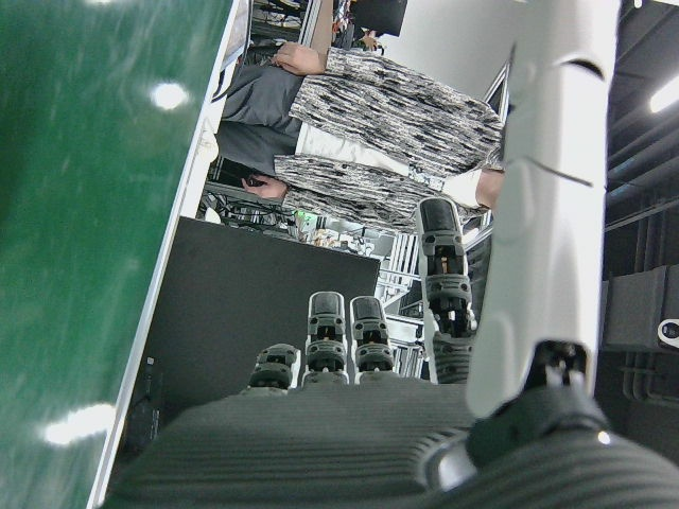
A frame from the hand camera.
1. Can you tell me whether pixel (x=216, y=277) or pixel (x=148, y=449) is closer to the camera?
pixel (x=148, y=449)
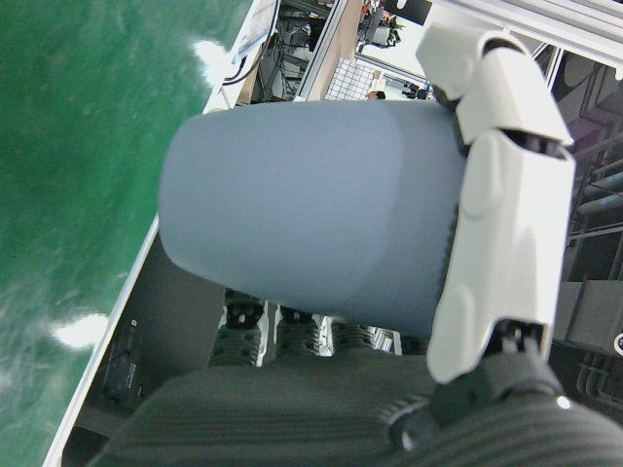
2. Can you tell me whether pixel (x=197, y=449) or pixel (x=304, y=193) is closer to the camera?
pixel (x=197, y=449)
